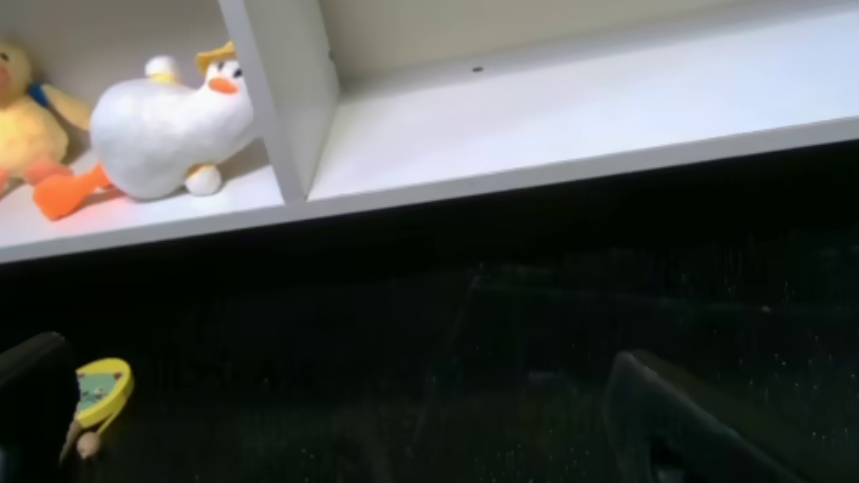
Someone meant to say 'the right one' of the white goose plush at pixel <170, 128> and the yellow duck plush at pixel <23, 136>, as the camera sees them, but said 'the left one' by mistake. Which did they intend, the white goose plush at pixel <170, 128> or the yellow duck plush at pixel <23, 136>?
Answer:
The white goose plush
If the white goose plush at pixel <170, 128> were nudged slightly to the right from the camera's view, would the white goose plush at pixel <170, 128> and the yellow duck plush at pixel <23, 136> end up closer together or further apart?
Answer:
Further apart
